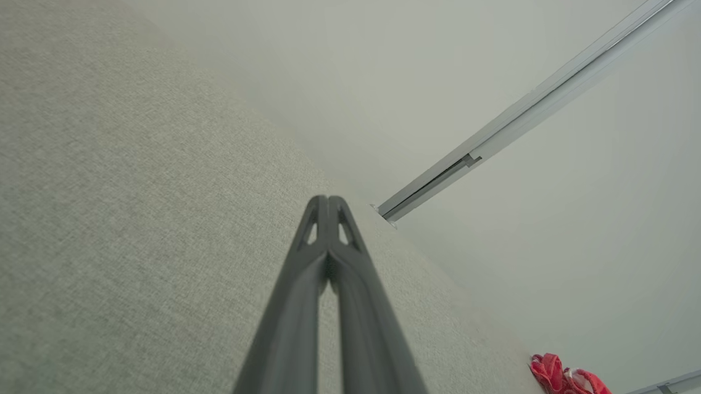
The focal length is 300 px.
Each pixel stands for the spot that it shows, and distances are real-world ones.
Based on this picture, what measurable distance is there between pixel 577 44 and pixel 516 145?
0.707ft

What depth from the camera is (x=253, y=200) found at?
0.874ft

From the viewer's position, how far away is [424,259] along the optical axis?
0.481 m

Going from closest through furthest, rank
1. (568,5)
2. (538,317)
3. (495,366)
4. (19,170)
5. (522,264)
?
(19,170)
(495,366)
(568,5)
(522,264)
(538,317)

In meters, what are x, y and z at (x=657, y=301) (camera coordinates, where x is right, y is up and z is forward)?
(0.847, -0.290, 0.843)

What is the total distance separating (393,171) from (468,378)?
0.474 m

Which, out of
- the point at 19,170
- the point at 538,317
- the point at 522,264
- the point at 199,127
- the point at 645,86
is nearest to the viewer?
the point at 19,170

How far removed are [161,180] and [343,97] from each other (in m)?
0.506

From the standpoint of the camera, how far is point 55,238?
14.2cm

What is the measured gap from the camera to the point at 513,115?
64.3cm

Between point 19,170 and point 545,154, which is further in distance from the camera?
point 545,154

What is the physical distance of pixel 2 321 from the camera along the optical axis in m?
0.111

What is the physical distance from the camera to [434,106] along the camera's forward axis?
0.647 metres

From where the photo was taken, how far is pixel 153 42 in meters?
0.325

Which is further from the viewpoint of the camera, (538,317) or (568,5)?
(538,317)

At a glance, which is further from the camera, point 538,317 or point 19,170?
point 538,317

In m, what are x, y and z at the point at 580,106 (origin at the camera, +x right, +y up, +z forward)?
(0.467, 0.183, 0.618)

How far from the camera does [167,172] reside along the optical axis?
217 mm

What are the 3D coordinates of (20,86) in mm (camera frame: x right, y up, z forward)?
(-214, 72, 172)

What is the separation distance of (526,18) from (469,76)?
13.5cm

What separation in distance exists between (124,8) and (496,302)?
1055 mm

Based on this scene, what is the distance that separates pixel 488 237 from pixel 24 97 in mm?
859

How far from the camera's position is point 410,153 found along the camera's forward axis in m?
0.707
